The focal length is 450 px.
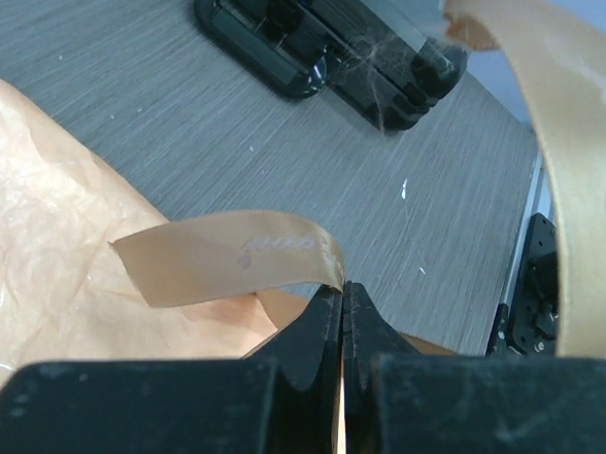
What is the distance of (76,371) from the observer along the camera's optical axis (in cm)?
3.5

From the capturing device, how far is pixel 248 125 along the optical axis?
400 mm

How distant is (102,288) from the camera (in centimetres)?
24.0

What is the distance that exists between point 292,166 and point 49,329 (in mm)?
236

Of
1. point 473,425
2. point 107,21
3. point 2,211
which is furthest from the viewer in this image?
point 107,21

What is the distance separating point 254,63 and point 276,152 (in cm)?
9.0

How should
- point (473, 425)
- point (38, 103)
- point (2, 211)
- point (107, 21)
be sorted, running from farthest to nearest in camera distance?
point (107, 21) > point (38, 103) > point (2, 211) > point (473, 425)

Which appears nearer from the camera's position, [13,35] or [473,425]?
[473,425]

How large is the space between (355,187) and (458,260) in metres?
0.13

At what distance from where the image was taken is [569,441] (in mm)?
28

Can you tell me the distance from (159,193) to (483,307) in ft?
1.06

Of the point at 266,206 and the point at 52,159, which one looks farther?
the point at 266,206

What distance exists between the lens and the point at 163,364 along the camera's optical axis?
0.116ft

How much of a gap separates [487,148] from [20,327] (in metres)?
0.53

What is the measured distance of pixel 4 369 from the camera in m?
0.20

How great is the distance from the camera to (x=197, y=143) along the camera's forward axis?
0.37 m

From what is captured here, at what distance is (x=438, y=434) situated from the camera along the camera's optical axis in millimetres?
30

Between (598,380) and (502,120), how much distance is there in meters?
0.66

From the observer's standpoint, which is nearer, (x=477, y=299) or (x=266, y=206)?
(x=266, y=206)

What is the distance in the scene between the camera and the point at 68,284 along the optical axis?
230 mm

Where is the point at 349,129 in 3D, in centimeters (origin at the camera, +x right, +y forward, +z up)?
(4.9, 45.6, 10.0)

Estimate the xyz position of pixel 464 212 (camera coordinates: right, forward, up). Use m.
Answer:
(0.182, 0.485, 0.016)

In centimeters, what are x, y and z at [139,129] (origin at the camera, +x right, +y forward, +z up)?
(-12.2, 35.2, 7.4)
